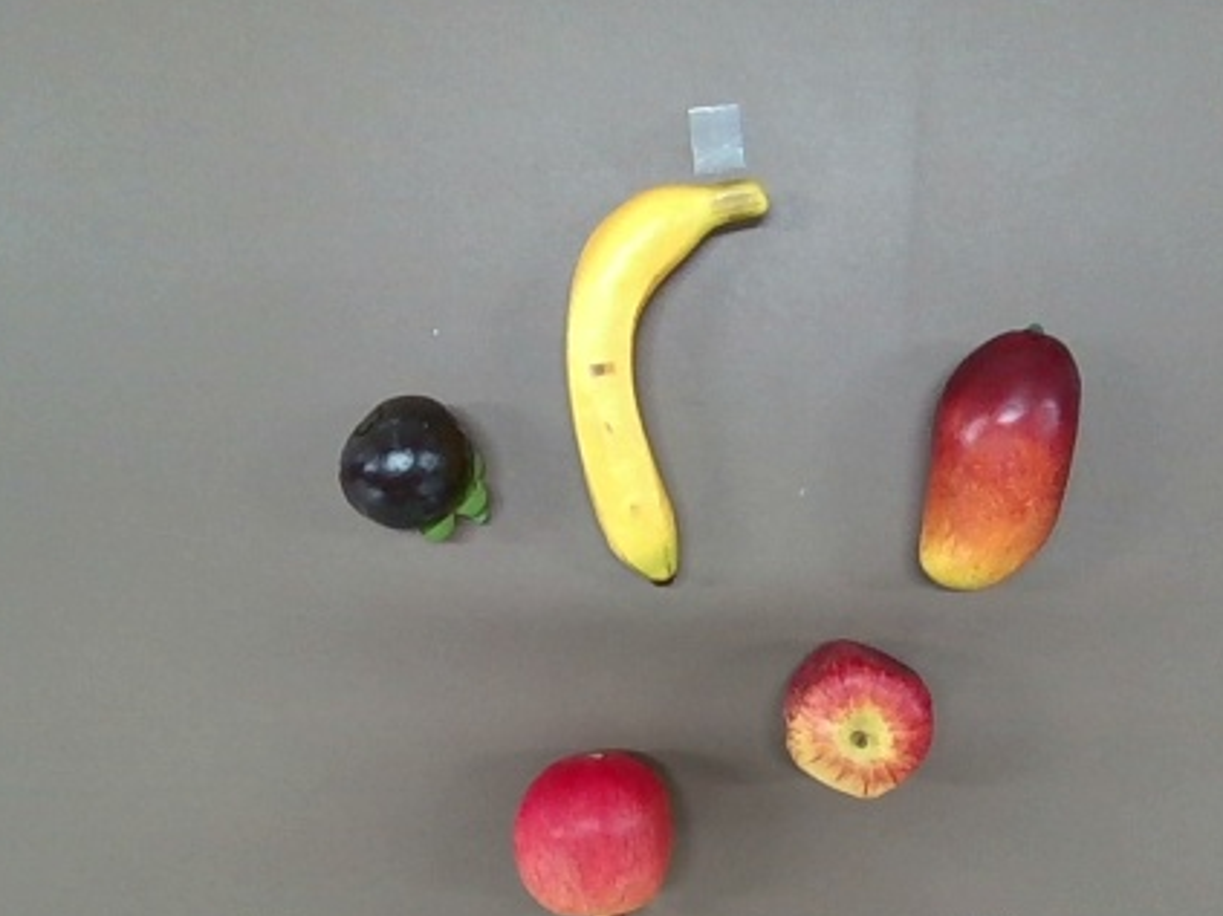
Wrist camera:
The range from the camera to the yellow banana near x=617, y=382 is 50.2 cm.
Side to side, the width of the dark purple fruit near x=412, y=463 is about 6.0 cm.
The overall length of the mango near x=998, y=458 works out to 11.5 cm.
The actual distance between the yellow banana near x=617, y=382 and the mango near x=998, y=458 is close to 17.1 cm.
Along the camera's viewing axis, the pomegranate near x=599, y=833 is 51.2 cm out.
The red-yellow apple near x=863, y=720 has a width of 7.0 cm.
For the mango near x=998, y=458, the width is 6.1 cm.
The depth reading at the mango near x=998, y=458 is 48.3 cm.
